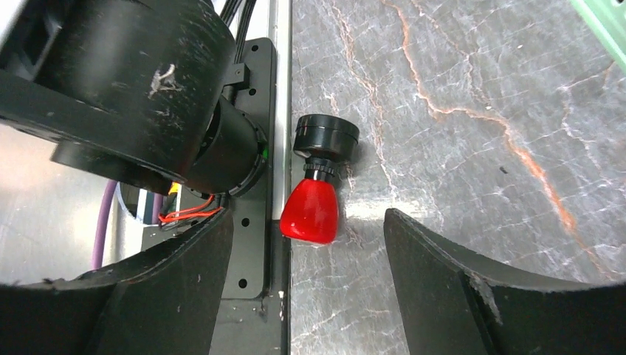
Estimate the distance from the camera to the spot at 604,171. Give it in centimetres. Around 18.1 cm
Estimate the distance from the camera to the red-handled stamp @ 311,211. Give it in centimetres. Around 18.9 cm
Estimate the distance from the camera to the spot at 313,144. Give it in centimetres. Around 19.4 cm
